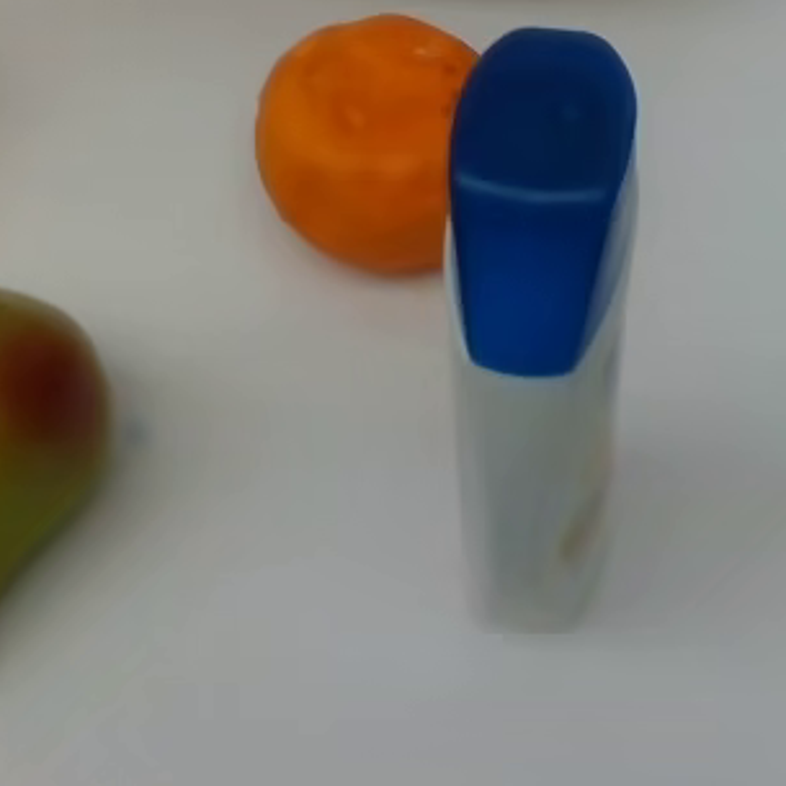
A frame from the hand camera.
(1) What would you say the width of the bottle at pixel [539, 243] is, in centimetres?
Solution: Around 3.1 centimetres, I'd say.
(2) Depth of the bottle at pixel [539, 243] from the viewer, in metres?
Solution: Looks like 0.263 metres.
